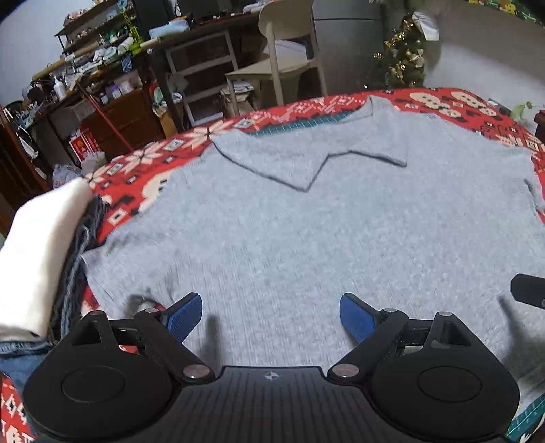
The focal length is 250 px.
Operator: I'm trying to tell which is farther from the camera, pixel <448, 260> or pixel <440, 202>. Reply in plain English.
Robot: Measured from the camera, the farther of pixel <448, 260> and pixel <440, 202> is pixel <440, 202>.
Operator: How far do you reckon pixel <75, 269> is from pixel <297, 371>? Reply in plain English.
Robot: The distance of pixel <75, 269> from pixel <297, 371> is about 10.4 inches.
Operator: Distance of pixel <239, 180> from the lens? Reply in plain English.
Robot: In this image, the depth of pixel <239, 180> is roughly 11.0 inches.
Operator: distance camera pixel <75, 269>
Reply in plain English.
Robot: The range from the camera to pixel <75, 269> is 8.3 inches.
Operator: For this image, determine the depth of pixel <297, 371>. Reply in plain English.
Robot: Pixel <297, 371> is at a depth of 2.4 inches.
